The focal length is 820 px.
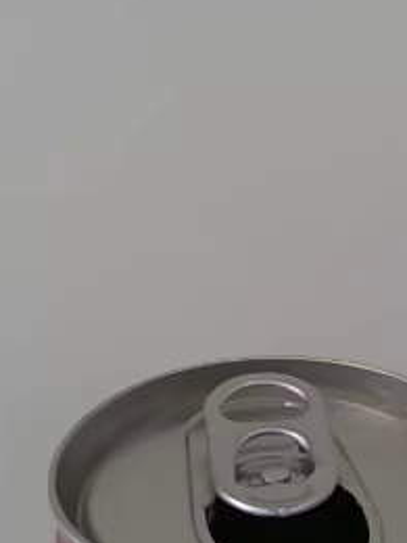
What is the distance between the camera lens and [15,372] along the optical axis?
1.253 feet

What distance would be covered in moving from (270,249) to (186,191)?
0.140 ft

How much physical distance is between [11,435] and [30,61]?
169mm

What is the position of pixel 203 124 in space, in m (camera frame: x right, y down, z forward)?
(0.001, -0.060, 0.339)

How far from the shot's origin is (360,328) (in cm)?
32.8

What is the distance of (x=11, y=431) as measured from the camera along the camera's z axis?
1.271 ft

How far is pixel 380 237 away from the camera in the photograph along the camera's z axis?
31.9cm

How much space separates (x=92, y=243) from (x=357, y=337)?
0.396 ft

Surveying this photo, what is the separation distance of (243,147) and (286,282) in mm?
58

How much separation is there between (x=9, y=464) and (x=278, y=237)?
17.0 cm

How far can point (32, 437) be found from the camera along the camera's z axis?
1.262ft

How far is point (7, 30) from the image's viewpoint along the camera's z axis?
36.4 cm

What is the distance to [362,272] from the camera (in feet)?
1.063

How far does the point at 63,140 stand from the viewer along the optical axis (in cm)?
36.0

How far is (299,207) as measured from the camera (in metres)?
0.328

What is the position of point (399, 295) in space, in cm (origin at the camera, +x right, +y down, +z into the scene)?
(7.8, 1.0, 32.1)

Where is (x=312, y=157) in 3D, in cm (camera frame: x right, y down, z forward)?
(4.3, -4.5, 32.5)

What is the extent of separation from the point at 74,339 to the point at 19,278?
0.037m
